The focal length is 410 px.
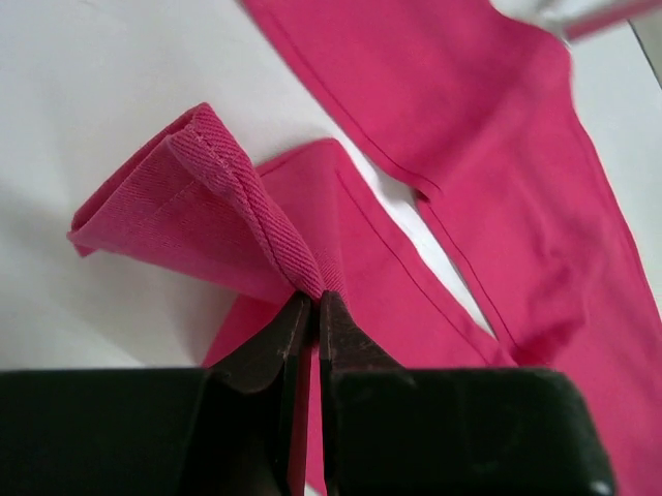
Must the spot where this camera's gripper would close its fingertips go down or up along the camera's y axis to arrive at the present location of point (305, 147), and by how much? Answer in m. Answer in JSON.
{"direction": "up", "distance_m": 0.100}

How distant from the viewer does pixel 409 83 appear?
0.351m

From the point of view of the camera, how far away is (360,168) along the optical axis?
34.1 centimetres

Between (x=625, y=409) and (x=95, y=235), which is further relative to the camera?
(x=625, y=409)

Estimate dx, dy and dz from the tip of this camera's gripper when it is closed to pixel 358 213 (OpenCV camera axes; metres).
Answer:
(0.026, -0.050, 0.191)

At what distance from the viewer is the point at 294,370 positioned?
0.083 metres

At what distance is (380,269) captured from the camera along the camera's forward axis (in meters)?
0.353

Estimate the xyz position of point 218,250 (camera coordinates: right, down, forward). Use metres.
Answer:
(-0.045, -0.001, 0.157)

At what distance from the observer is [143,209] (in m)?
0.148

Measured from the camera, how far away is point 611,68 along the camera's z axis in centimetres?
47.8

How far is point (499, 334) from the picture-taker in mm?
418

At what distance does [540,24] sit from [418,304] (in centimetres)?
30.1

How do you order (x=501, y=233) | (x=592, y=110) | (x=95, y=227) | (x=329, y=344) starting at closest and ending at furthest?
(x=329, y=344), (x=95, y=227), (x=501, y=233), (x=592, y=110)

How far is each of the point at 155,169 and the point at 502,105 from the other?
0.327m

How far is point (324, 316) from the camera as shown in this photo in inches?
4.44

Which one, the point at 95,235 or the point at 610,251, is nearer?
the point at 95,235

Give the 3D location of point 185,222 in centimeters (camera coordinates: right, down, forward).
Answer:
(-5.5, -1.2, 15.0)

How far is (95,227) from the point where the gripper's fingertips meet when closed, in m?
0.092

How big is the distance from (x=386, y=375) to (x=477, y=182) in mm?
390

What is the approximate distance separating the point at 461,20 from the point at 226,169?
0.345 meters

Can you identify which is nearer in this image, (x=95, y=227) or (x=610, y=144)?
(x=95, y=227)

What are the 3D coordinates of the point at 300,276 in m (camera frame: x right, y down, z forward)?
(-0.011, 0.008, 0.135)

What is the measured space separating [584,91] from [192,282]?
47.1cm

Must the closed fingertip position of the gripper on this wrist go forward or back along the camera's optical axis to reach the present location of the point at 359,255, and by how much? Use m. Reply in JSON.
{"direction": "forward", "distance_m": 0.194}

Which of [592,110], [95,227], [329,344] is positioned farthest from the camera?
[592,110]

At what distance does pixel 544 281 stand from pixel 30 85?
18.82 inches

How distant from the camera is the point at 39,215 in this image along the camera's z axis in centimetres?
25.3
